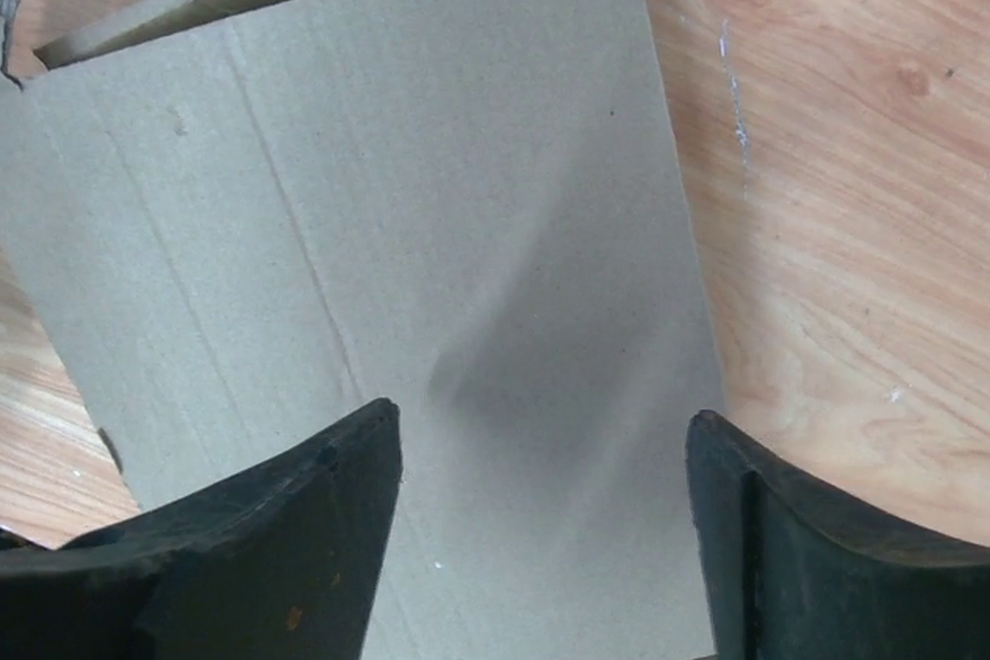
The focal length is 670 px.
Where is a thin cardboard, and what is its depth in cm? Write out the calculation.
Pixel: (329, 191)
Edge pixels: (64, 360), (705, 308)
Span in pixels = √((705 − 64)² + (360 − 308)²) = 643 px
Physical span ≈ 15.8 cm
Distance = focal length × physical span ÷ span in pixels = 670 × 15.8 ÷ 643 = 16.5 cm
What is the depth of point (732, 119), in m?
0.172
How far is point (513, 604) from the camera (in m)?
0.184
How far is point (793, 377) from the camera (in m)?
0.193
